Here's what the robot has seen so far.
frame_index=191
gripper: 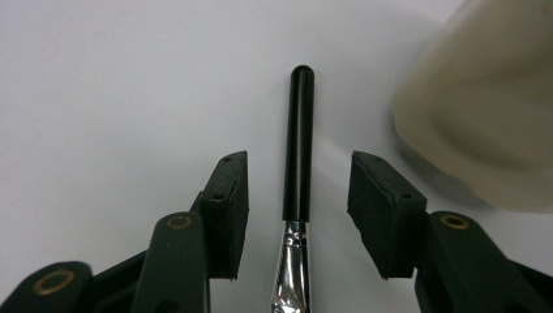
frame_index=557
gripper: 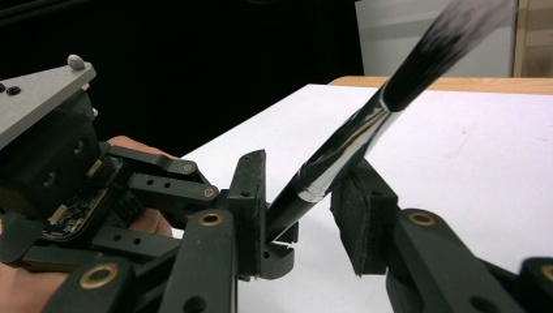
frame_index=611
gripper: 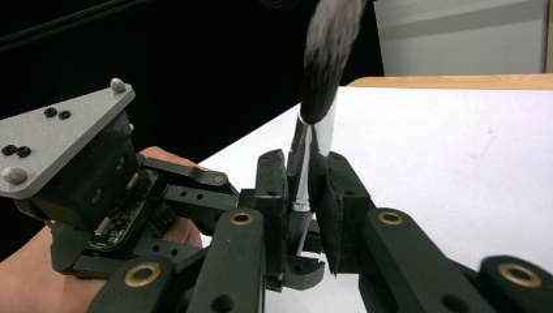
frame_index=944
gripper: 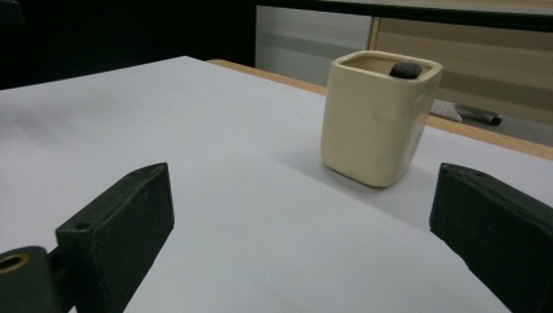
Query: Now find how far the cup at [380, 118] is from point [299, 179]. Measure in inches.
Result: 3.8 in
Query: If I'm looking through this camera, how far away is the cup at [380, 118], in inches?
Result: 8.9 in
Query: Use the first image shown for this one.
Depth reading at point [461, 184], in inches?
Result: 5.3 in
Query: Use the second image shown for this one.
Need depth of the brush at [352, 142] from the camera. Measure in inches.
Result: 3.0 in
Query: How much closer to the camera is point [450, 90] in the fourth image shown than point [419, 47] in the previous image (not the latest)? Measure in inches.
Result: 8.2 in
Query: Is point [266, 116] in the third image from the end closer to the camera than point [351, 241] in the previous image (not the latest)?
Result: no
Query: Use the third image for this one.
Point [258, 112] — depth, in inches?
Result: 49.0 in
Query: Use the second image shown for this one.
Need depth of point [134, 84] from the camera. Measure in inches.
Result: 37.5 in
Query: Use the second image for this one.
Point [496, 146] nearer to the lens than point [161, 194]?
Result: no
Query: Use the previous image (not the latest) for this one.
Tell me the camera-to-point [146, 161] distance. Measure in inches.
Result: 6.7 in
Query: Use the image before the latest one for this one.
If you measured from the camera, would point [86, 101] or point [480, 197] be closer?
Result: point [86, 101]
